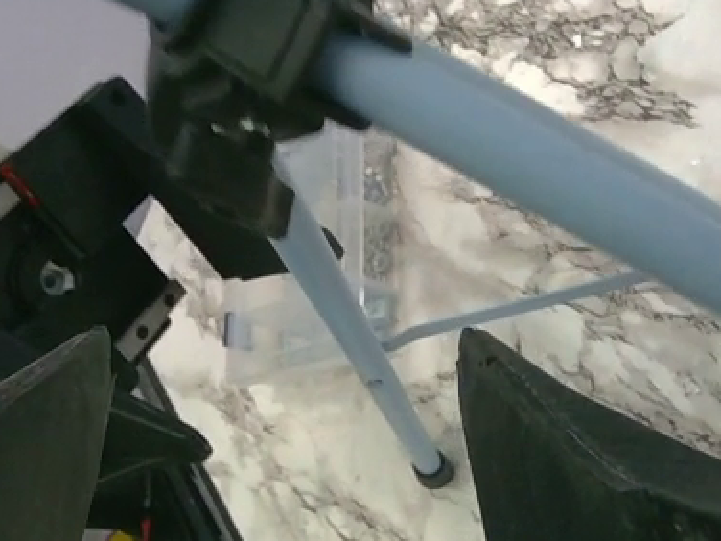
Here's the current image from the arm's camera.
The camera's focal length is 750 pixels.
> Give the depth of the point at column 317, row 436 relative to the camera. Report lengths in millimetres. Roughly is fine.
509
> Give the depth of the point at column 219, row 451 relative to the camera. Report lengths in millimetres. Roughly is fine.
598
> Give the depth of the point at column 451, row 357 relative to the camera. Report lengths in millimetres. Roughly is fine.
431
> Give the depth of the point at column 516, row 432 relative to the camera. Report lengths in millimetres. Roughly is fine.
108
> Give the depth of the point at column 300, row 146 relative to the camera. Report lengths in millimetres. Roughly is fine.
530
